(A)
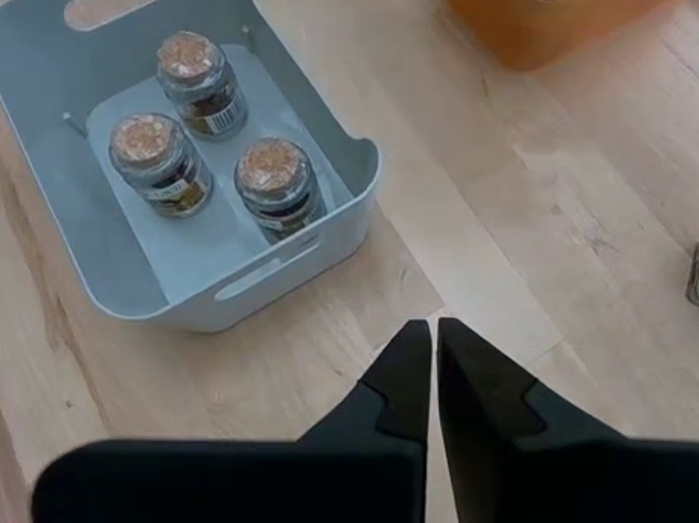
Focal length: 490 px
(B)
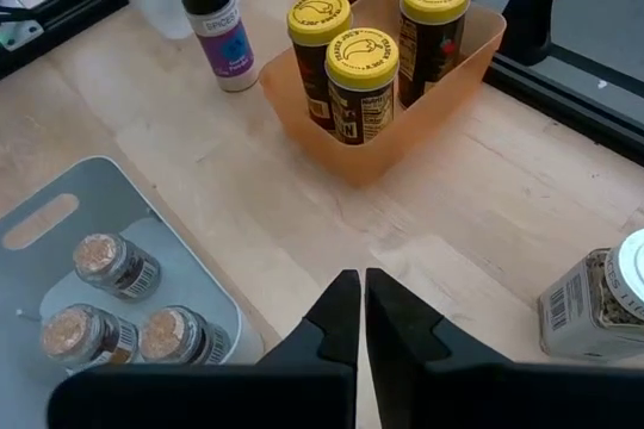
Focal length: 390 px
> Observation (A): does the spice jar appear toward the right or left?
left
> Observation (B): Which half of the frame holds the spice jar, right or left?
left
